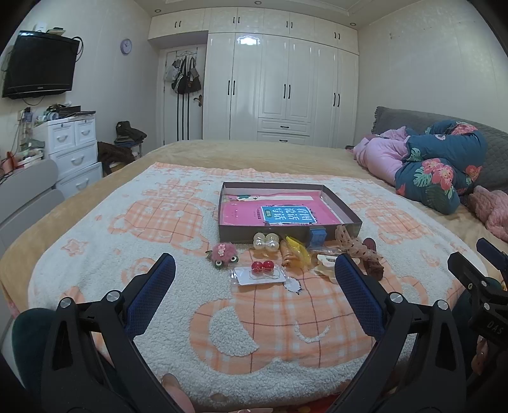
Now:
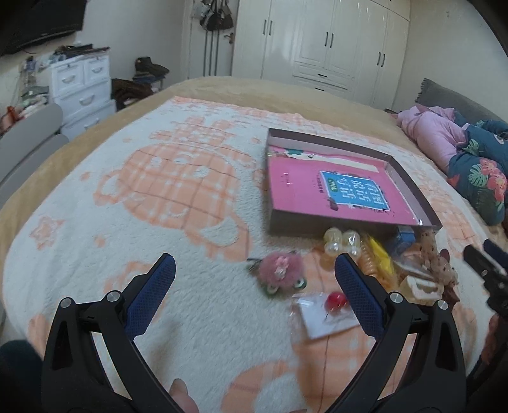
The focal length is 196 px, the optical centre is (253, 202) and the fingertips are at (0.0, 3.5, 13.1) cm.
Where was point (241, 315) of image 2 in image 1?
[202, 278]
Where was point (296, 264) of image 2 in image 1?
[230, 248]
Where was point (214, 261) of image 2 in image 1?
[187, 256]
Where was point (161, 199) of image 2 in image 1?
[155, 230]
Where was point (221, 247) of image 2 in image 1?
[192, 250]
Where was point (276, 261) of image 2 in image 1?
[218, 247]
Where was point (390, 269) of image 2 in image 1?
[301, 251]
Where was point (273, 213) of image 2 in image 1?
[219, 228]
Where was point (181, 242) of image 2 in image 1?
[169, 248]
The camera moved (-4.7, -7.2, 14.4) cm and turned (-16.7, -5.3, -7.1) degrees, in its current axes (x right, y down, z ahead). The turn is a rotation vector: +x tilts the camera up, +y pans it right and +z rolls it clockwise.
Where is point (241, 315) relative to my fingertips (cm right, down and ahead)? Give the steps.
Same point in image 1: (202, 278)
Lens distortion: large, but it mostly cancels out here
Corrected for the turn = (202, 278) rotated by (16.7, 5.3, 7.1) degrees = (219, 212)
Parallax in y = 212 - 315 = -103 px
Pixels from centre = 212 - 202 = 10 px
Depth = (focal length * move down - pixels from centre * move ahead) / parallax = (196 * (-7.2) - 10 * 14.4) / (-103) = (-1411.2 - 144) / (-103) = -1555.2 / (-103) = 15.1 cm
Right of the camera: about -1.0 cm
Down from the camera: about 10.0 cm
Offset = (right, down, depth) - fingertips = (-1.0, 10.0, 15.1) - (0.0, 3.5, 13.1) = (-1.0, 6.5, 2.0) cm
Between the fingers? no
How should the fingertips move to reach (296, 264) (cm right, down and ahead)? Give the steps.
Same point in image 1: (230, 248)
Lens distortion: small
Corrected for the turn = (230, 248) rotated by (16.7, 5.3, 7.1) degrees = (247, 188)
Parallax in y = 188 - 264 = -76 px
Pixels from centre = 188 - 202 = -14 px
Depth = (focal length * move down - pixels from centre * move ahead) / parallax = (196 * (-7.2) - (-14) * 14.4) / (-76) = (-1411.2 - (-201.6)) / (-76) = -1209.6 / (-76) = 15.9 cm
Right of the camera: about 3.6 cm
Down from the camera: about 5.3 cm
Offset = (right, down, depth) - fingertips = (3.6, 5.3, 15.9) - (0.0, 3.5, 13.1) = (3.6, 1.8, 2.8) cm
Between the fingers? no
